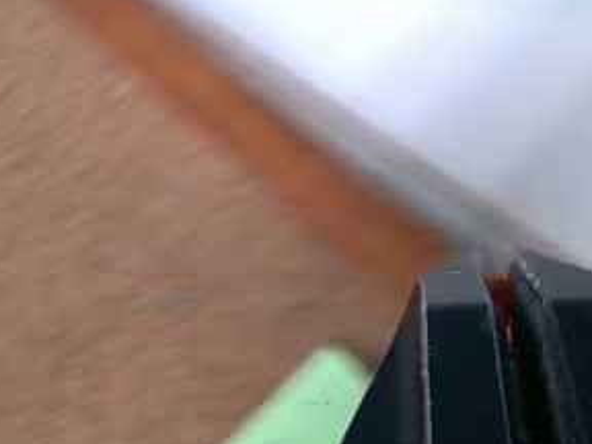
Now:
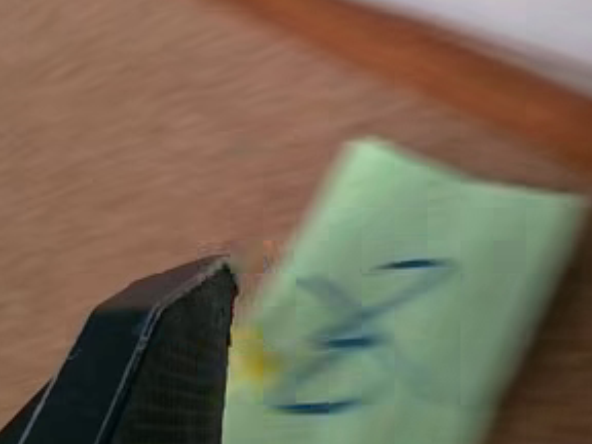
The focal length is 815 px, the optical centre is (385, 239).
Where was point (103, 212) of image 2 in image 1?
[21, 349]
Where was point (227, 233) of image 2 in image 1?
[148, 409]
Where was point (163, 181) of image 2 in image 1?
[90, 326]
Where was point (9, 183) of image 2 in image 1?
out of view
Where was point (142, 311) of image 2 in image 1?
on the gripper
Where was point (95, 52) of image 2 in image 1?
[49, 146]
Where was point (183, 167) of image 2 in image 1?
[115, 314]
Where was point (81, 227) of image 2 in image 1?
out of view
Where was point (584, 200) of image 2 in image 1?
out of view
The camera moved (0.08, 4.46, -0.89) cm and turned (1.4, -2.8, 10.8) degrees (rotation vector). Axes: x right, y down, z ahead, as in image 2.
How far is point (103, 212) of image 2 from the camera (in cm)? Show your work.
Same point in image 1: (21, 349)
Lens distortion: small
Without the rotation = (21, 349) rotated by (-1.4, 2.8, -10.8) degrees = (94, 429)
Disparity in y = 429 - 212 = 217 px
Pixels from centre = 429 - 239 = 190 px
Depth = (focal length * move down - pixels from centre * move ahead) / disparity = (815 * 4.46 - 190 * (-0.89)) / 217 = (3634.9 - (-169.1)) / 217 = 3804 / 217 = 17.5 cm
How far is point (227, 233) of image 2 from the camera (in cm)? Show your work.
Same point in image 1: (148, 409)
Lens distortion: small
Without the rotation = (148, 409) rotated by (-1.4, 2.8, -10.8) degrees = (227, 465)
Disparity in y = 465 - 233 = 232 px
Pixels from centre = 465 - 239 = 226 px
Depth = (focal length * move down - pixels from centre * move ahead) / disparity = (815 * 4.46 - 226 * (-0.89)) / 232 = (3634.9 - (-201.14)) / 232 = 3836.04 / 232 = 16.5 cm
